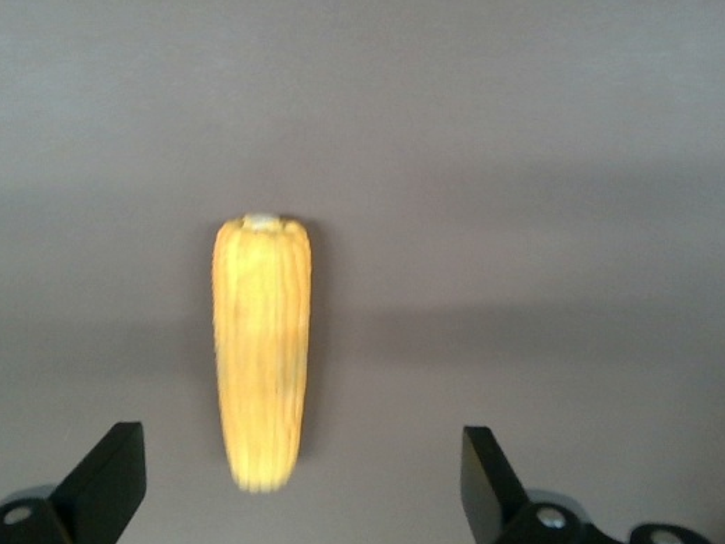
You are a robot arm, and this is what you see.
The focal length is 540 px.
Query: I'm curious how wide the corn at pixel (261,250) is. Reply in plain English.
Result: The estimated width of the corn at pixel (261,250) is 4.7cm.
Query: How far away from the viewer does the corn at pixel (261,250) sit? Reply in plain English.
Result: Along the camera's viewing axis, the corn at pixel (261,250) is 26.7cm out.
